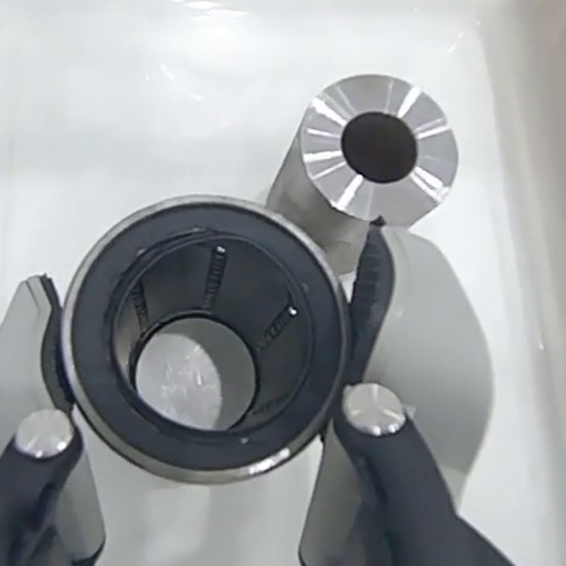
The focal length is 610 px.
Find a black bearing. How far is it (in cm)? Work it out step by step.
Pixel: (104, 319)
Edge pixels: (207, 196), (207, 483)
Size in the image = 483 - 196 = 287 px
Real size: about 5.1 cm
Depth = focal length * real size / size in the image = 610 * 5.1 / 287 = 10.8 cm
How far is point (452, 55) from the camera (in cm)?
20.6
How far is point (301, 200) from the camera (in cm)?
15.0
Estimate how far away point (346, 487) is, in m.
0.08
